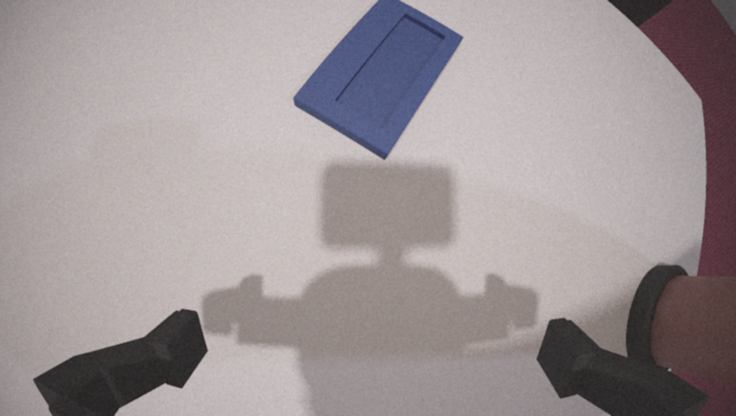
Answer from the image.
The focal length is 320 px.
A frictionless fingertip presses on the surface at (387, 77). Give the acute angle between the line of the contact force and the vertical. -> 0°
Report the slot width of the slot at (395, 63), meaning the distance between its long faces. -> 0.028m
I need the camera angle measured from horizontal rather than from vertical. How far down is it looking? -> 80°
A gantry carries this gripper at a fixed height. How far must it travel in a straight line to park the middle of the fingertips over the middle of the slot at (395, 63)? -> 0.131m
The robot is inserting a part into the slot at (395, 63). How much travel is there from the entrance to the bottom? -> 0.004m
